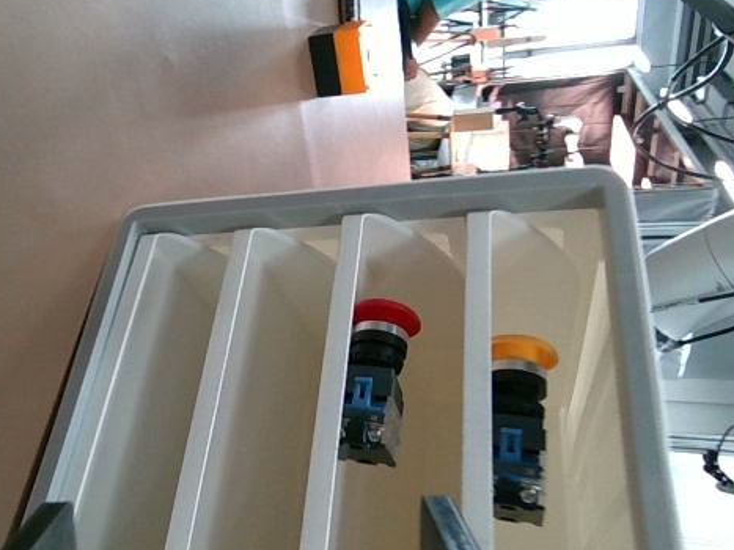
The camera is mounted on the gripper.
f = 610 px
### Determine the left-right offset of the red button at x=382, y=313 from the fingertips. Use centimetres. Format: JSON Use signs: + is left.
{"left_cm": -5.7}

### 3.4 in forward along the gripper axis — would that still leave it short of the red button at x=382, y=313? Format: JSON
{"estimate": true}

